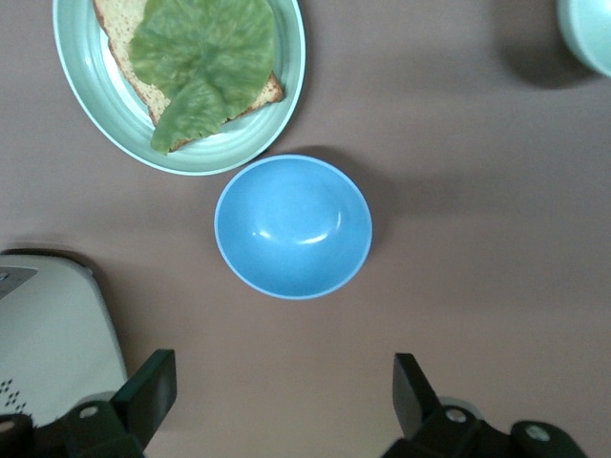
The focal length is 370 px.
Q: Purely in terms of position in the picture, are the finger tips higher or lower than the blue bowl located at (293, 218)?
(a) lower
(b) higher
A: a
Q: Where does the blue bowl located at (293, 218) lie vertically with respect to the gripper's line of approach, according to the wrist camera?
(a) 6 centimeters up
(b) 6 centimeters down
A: a
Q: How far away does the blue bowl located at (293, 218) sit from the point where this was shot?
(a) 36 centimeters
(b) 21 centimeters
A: a
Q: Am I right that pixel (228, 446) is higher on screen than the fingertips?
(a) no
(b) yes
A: a
